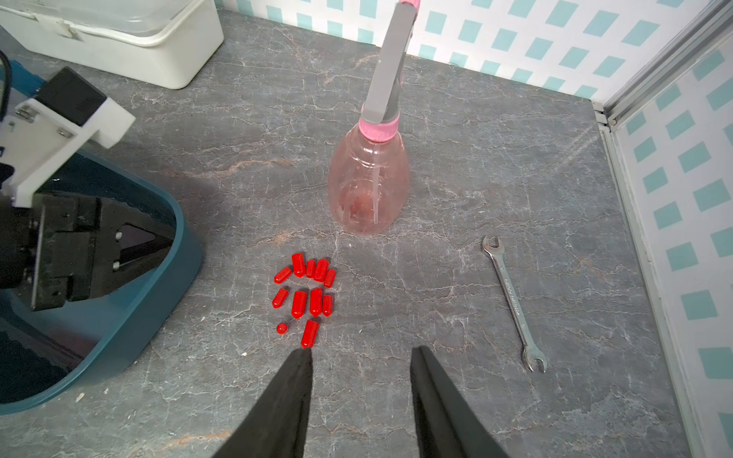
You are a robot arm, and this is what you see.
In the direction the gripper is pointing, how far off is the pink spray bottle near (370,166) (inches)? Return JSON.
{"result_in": 6.1}
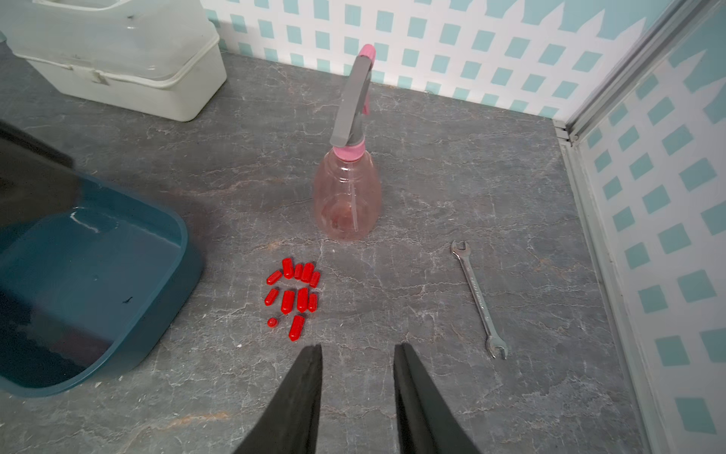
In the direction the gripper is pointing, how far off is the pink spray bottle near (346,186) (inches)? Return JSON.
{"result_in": 7.5}
